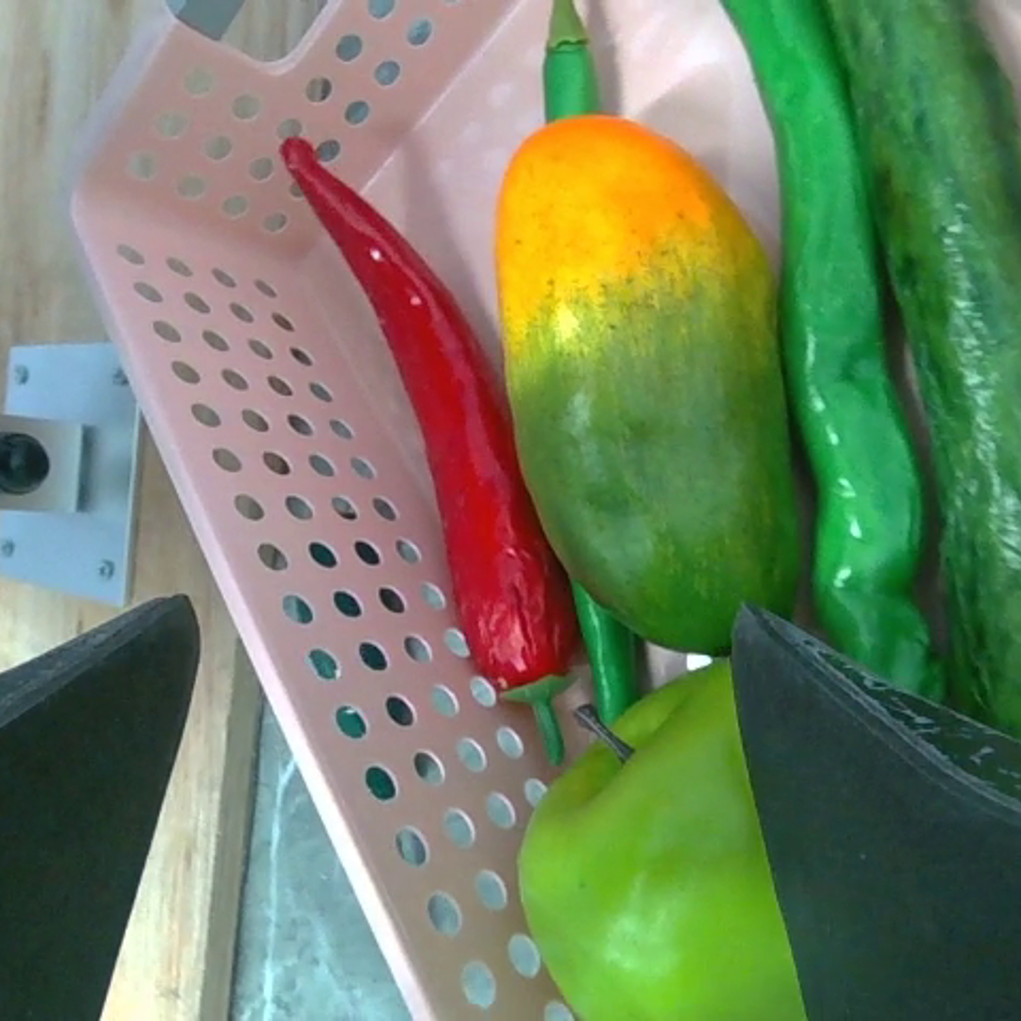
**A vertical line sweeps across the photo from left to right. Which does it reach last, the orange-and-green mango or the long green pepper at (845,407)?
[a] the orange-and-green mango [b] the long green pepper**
[b] the long green pepper

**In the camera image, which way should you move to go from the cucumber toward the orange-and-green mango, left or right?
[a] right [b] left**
[b] left

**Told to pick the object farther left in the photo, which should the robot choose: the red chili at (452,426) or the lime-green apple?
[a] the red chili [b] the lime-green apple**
[a] the red chili

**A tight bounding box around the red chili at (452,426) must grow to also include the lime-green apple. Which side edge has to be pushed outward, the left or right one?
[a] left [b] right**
[b] right

